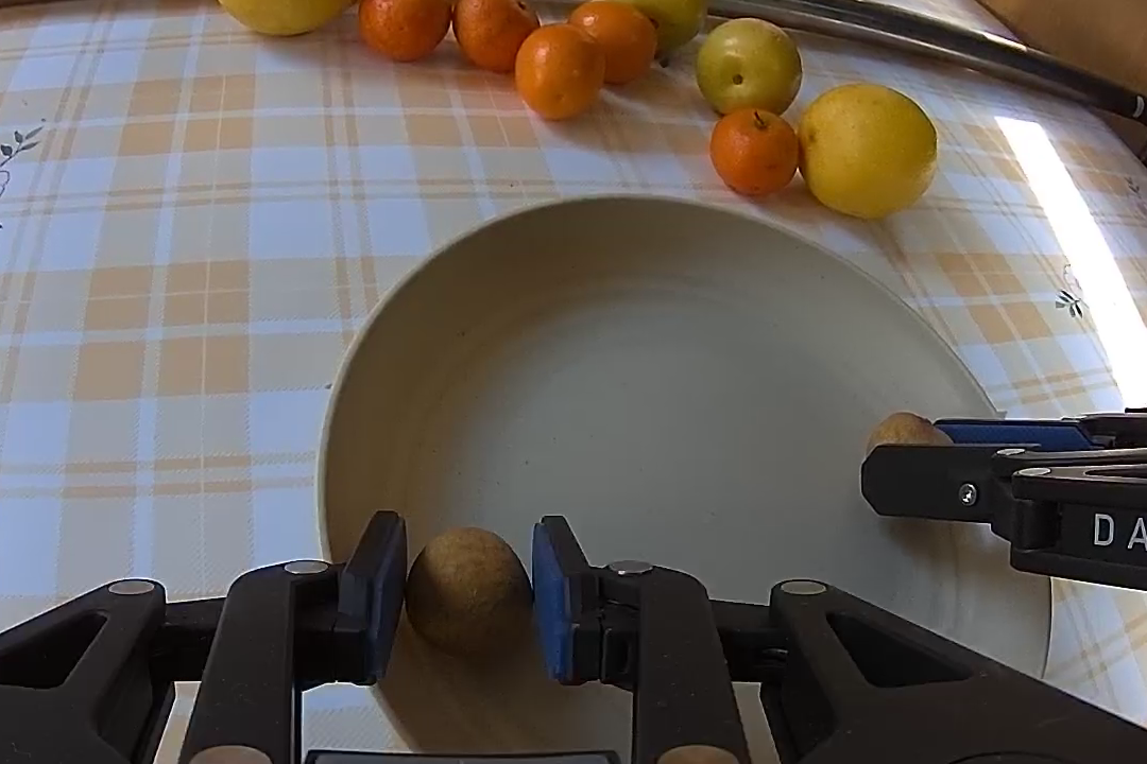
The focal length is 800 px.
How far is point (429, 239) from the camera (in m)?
0.251
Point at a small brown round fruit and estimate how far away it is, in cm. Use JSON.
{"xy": [468, 591], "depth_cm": 13.7}
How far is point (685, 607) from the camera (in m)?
0.092
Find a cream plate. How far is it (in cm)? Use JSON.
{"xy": [669, 376], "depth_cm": 22.1}
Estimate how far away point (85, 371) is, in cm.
20.1
